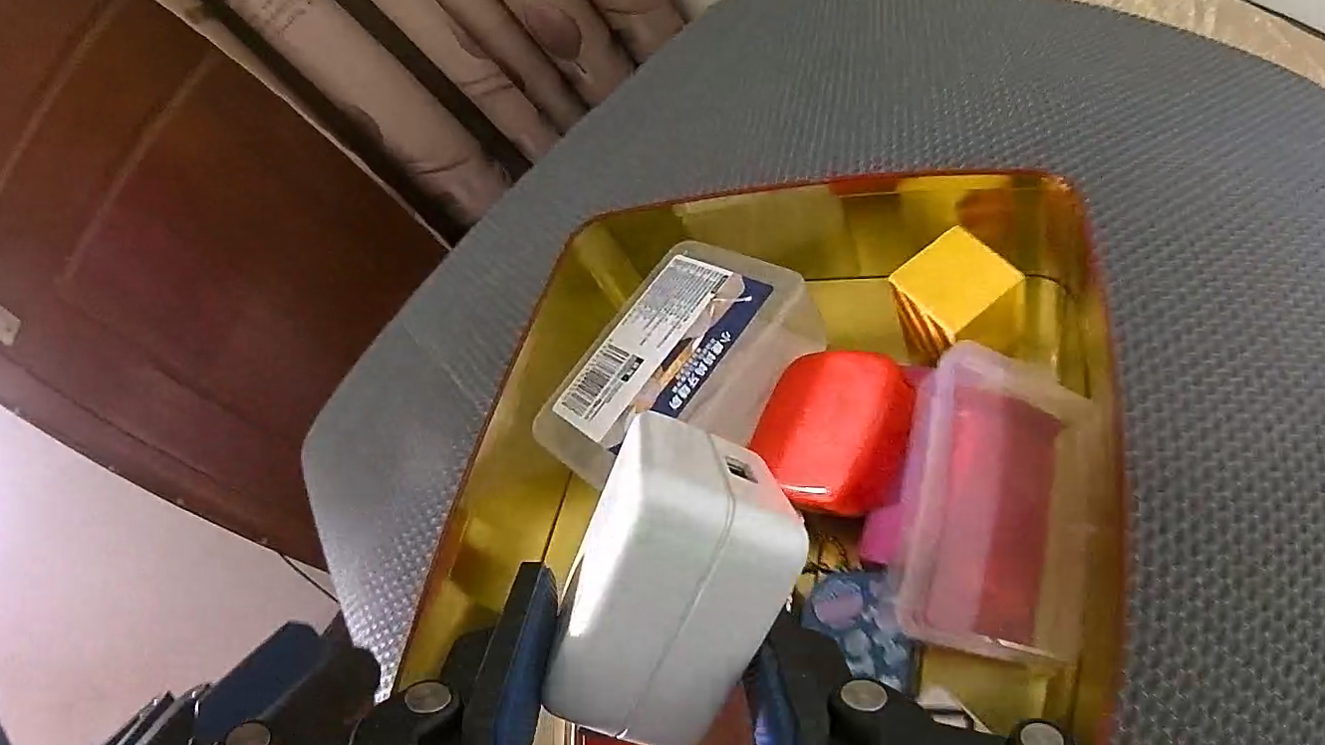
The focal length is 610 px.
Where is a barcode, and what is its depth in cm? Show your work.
Pixel: (610, 364)
Opposite edges: (575, 414), (624, 349)
Apparent size = sqrt((624 - 575)^2 + (414 - 349)^2) = 81 px
Real size: about 2.6 cm
Distance = focal length * real size / apparent size = 610 * 2.6 / 81 = 19.6 cm
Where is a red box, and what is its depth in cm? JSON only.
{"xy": [837, 417], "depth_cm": 15.0}
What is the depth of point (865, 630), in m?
0.133
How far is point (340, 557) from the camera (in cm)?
29.8
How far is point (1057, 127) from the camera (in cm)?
18.8
